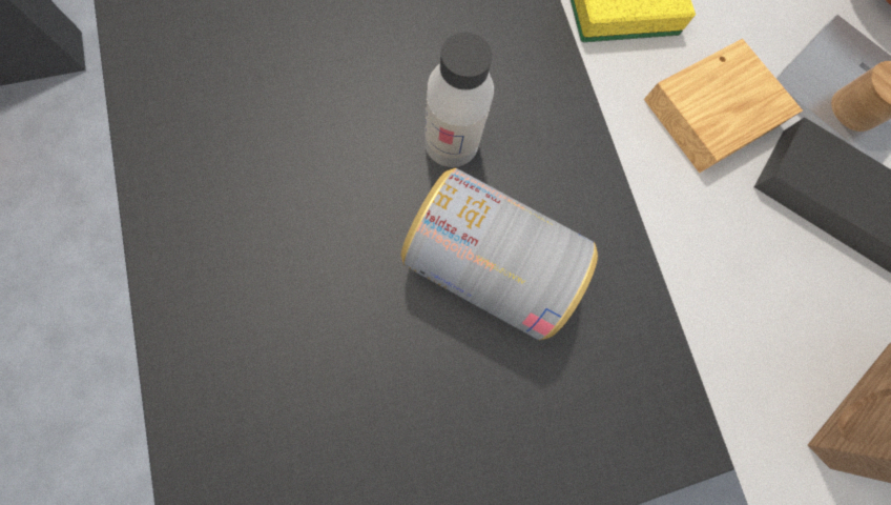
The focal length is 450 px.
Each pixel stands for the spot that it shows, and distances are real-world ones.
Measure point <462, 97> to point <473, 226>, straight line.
0.080 metres
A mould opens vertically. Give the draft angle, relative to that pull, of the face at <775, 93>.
90°
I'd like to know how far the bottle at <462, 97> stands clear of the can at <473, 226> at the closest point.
0.023 metres
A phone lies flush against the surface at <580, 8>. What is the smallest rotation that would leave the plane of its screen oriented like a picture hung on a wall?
0°
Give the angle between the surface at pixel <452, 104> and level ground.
67°
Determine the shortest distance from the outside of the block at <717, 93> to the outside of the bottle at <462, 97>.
0.150 metres
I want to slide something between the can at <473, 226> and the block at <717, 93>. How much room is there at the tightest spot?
0.137 metres
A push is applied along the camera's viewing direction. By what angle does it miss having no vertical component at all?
75°
